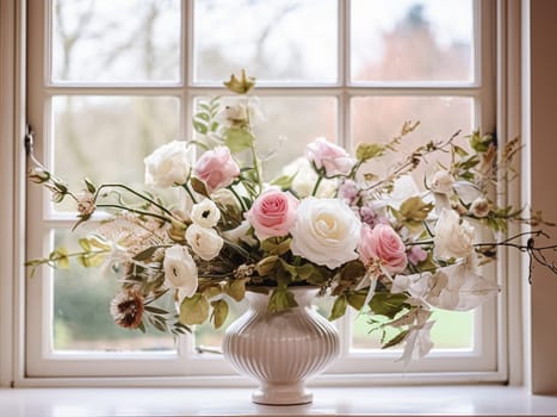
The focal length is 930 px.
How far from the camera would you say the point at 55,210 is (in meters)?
1.91

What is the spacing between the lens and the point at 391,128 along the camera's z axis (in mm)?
1921

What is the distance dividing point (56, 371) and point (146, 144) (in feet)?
1.63

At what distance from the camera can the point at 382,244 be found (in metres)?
1.50

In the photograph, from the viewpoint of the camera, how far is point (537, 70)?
5.81ft

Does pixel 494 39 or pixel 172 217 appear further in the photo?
pixel 494 39

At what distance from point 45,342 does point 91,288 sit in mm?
142

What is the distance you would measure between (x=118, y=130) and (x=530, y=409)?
0.97m

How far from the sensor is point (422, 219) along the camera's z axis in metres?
1.57

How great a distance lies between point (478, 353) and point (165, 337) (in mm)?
651

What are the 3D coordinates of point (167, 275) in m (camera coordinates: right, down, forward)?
(-0.18, 0.11, 1.49)

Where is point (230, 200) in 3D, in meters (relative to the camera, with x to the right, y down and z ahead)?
(-0.08, -0.01, 1.64)

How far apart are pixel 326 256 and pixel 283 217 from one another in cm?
9

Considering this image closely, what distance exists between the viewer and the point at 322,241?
1467 mm

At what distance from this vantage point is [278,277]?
1.56 meters

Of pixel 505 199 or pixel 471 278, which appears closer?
pixel 471 278

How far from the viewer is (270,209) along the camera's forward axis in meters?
1.50

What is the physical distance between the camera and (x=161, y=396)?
70.4 inches

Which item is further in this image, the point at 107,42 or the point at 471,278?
the point at 107,42

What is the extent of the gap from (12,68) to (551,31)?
1061mm

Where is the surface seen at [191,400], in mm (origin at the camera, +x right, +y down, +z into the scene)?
(-163, 362, 1737)
